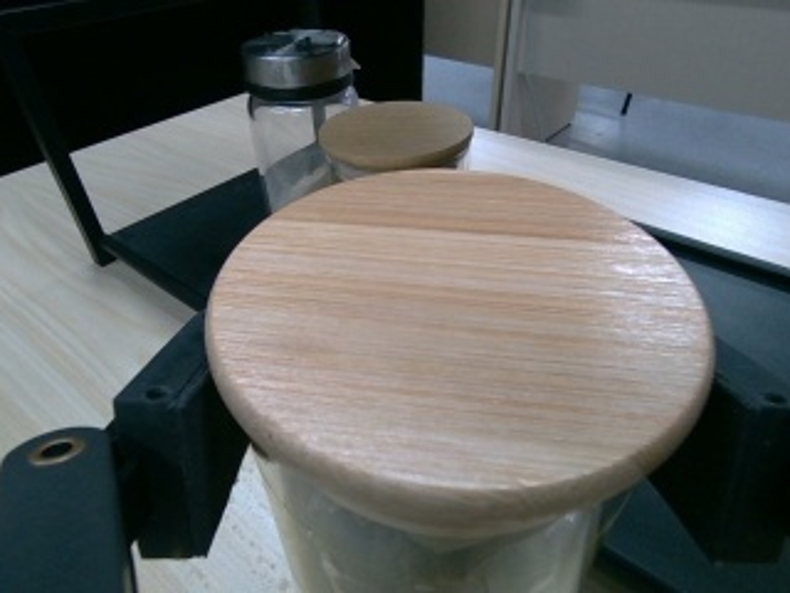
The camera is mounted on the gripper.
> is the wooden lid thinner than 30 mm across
no
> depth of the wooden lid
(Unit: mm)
69 mm
